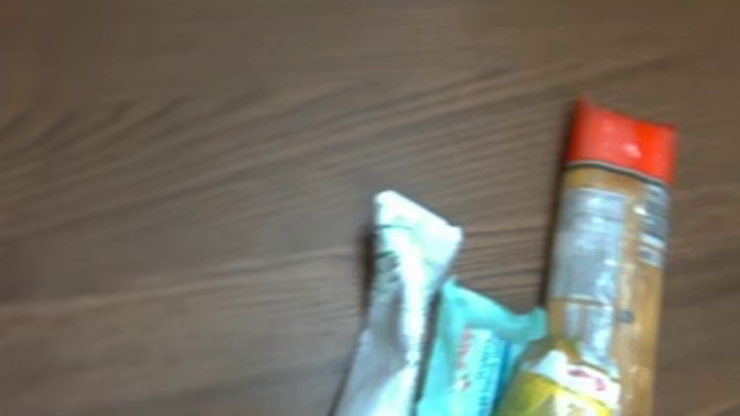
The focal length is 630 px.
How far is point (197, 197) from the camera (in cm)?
40.8
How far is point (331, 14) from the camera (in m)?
0.466
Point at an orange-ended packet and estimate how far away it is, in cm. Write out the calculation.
Location: (620, 156)
Edges: (550, 319), (657, 327)
Span in the image = √((657 − 550)² + (327 − 319)²) = 107 px
True span ≈ 7.5 cm
Depth = focal length × true span ÷ span in the image = 630 × 7.5 ÷ 107 = 44.2 cm
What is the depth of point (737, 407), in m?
0.467
